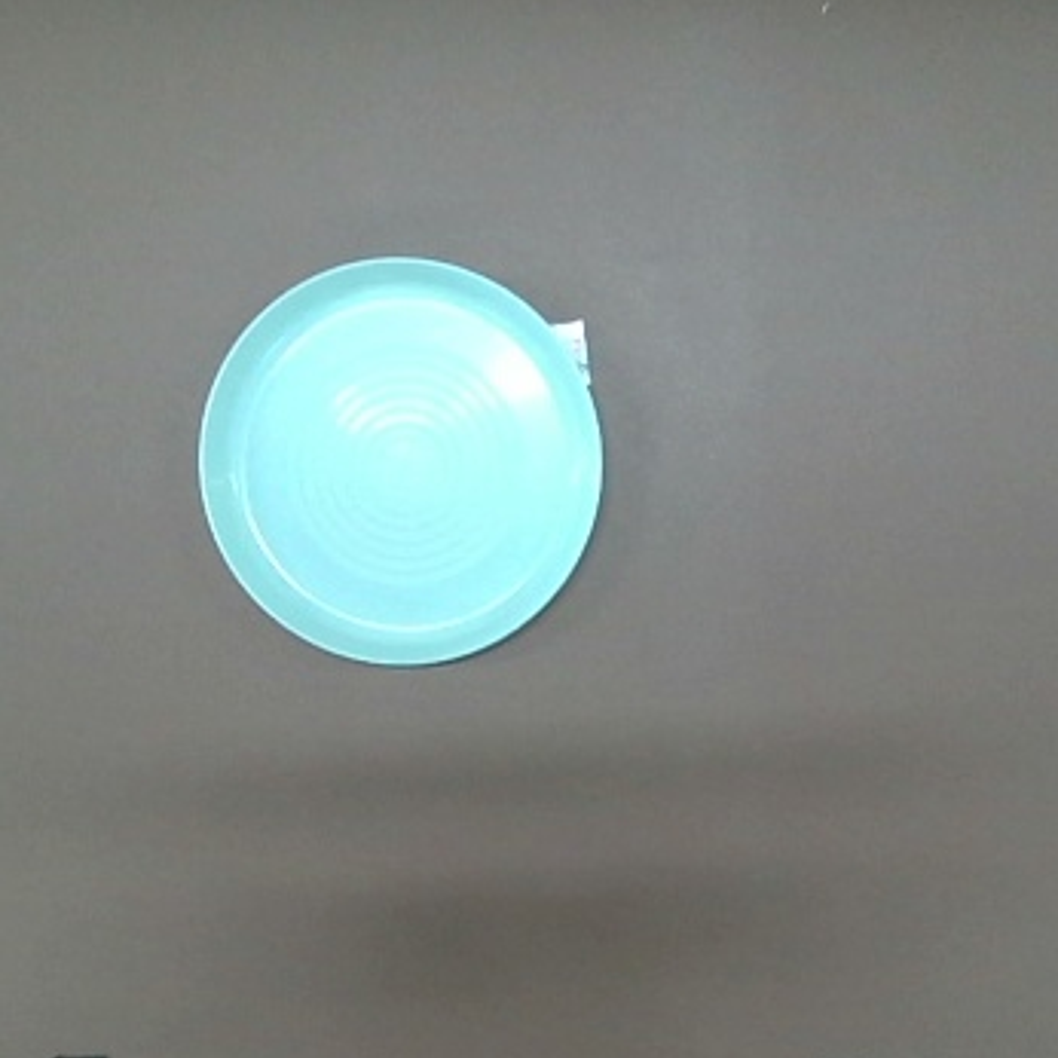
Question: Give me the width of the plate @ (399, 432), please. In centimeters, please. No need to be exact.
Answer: I'd say 19 centimeters.

